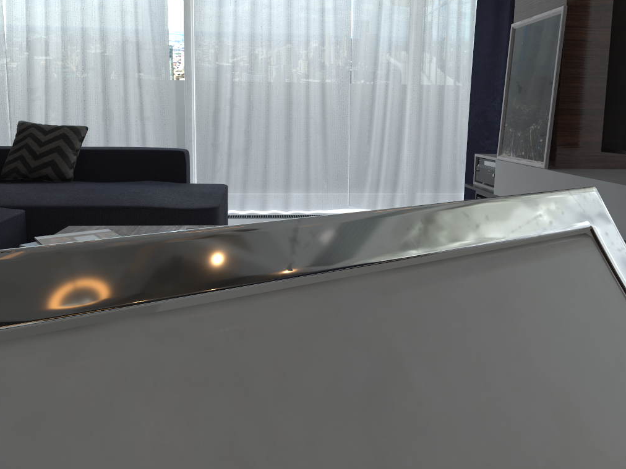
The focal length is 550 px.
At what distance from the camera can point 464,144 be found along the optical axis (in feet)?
13.4

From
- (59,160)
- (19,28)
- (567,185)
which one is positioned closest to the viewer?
(567,185)

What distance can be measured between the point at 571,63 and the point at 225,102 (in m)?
2.35

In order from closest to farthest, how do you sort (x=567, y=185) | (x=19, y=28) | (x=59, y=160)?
(x=567, y=185), (x=59, y=160), (x=19, y=28)

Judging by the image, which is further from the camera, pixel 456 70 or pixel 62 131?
pixel 456 70

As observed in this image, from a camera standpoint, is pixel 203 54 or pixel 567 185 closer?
pixel 567 185

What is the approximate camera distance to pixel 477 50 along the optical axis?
12.8ft

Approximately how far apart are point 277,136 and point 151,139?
91cm

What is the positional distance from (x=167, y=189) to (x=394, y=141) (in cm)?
182

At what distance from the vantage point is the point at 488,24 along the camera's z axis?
3877mm

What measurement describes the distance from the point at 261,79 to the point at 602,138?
2.33 meters

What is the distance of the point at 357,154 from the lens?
403cm

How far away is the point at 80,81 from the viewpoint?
12.4 ft

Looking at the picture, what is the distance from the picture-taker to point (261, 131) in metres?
3.92

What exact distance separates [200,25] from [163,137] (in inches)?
33.0

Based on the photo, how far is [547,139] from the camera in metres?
2.37

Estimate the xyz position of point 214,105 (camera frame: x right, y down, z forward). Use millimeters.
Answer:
(-699, -914, 3805)

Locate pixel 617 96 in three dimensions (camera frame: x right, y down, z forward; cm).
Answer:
(124, -56, 219)

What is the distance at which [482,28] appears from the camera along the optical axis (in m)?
3.87

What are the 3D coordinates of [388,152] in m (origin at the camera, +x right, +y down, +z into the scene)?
(0.56, -0.62, 4.06)

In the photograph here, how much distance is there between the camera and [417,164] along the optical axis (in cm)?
405

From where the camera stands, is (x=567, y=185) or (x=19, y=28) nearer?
(x=567, y=185)

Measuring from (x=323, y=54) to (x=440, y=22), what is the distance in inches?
34.7
